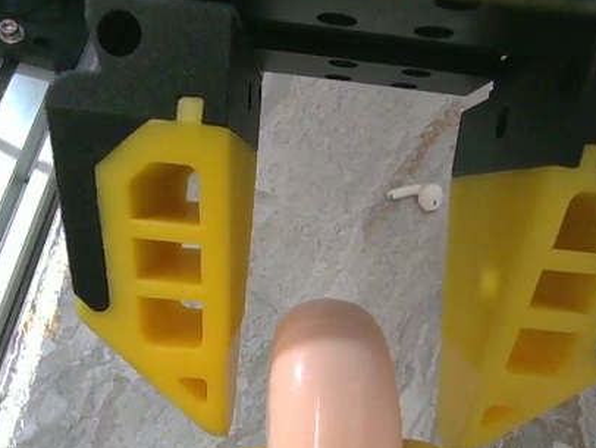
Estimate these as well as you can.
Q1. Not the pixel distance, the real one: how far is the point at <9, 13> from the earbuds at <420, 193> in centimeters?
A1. roughly 25.7 cm

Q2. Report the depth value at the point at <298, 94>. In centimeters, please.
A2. roughly 36.3 cm

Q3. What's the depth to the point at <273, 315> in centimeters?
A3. roughly 30.2 cm

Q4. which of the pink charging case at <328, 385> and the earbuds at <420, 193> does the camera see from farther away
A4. the earbuds

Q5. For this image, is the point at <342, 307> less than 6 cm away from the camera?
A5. no

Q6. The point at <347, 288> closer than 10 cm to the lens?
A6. no

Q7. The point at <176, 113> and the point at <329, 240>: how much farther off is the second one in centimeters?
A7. roughly 24.4 cm

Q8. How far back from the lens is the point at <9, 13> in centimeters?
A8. roughly 33.9 cm

